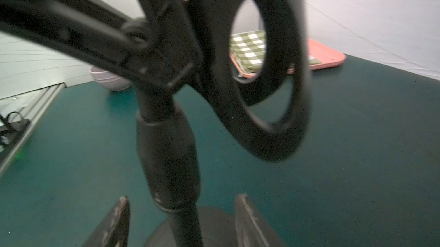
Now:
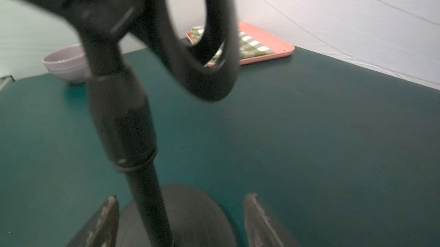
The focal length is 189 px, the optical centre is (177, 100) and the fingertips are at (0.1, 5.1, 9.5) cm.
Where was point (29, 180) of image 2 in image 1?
[76, 180]
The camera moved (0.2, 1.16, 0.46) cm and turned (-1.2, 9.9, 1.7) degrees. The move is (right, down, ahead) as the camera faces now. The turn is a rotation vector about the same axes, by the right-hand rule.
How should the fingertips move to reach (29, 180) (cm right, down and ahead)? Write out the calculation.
In image 1: (76, 180)
Lens distortion: small
With the camera's turn undone = (76, 180) rotated by (1.2, -9.9, -1.7) degrees = (33, 188)
Shift in y = 188 - 180 = 8 px, too small to triangulate
Estimated depth: about 24.2 cm
Right of the camera: about -19.1 cm
Down from the camera: about 9.6 cm
From the fingertips = (right, down, depth) - fingertips = (-19.1, 9.6, 24.2) - (0.1, 5.1, 9.5) = (-19.2, 4.5, 14.7) cm
If I closed now, would that point be between the fingertips? no
